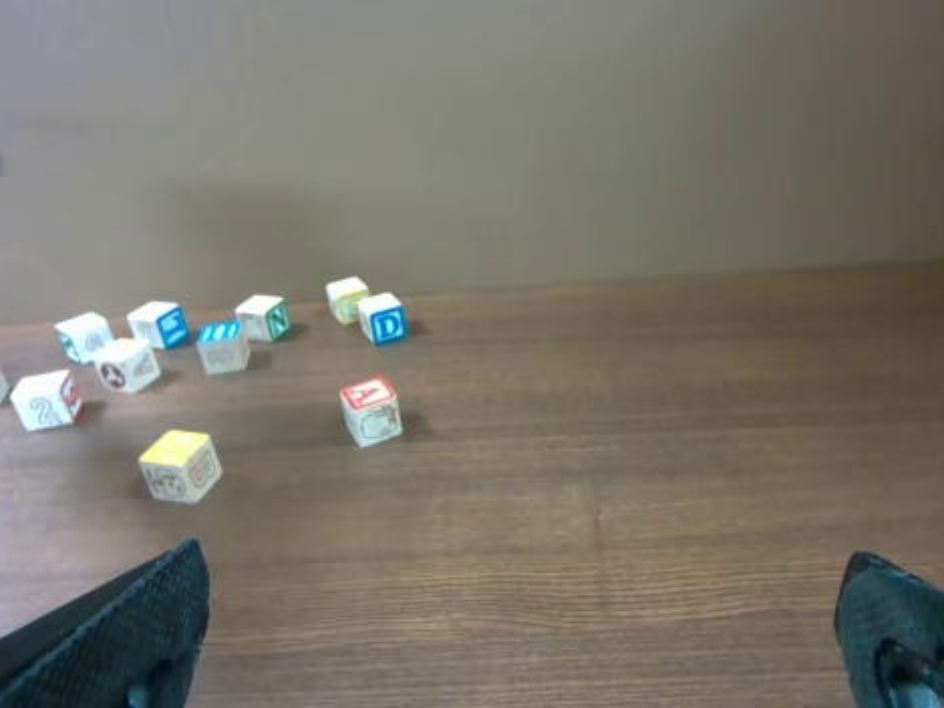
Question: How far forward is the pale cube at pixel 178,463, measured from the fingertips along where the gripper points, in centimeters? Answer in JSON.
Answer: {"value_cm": 23.7}

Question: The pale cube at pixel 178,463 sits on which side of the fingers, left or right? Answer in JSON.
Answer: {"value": "left"}

